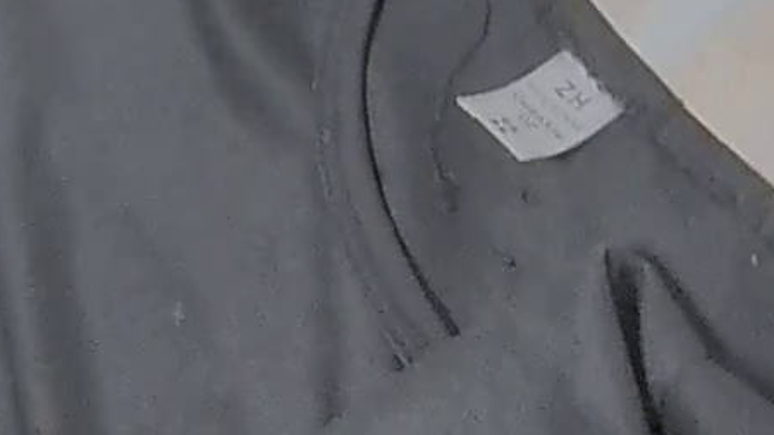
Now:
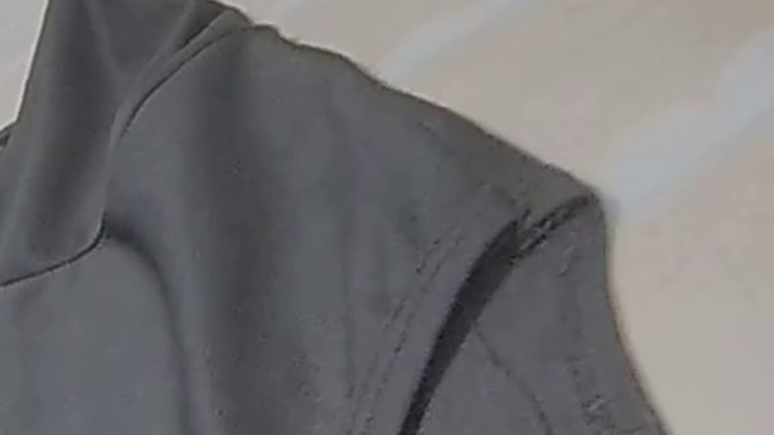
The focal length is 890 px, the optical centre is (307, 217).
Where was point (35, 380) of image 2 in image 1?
[43, 29]
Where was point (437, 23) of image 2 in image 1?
out of view
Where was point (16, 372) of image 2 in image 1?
[21, 27]
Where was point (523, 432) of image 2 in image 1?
out of view
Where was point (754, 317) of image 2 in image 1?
out of view
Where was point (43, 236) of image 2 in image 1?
out of view
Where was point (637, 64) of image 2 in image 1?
out of view
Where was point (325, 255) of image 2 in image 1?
out of view
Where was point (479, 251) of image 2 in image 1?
out of view
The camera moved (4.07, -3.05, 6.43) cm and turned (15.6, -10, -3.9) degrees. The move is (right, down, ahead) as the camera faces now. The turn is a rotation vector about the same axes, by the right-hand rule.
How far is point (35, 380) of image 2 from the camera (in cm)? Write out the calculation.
In image 1: (43, 29)
Lens distortion: too large to triangulate
Estimated depth ≈ 23.6 cm
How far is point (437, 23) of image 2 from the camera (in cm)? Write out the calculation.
In image 1: out of view, so can't triangulate
Estimated depth ≈ 23.2 cm
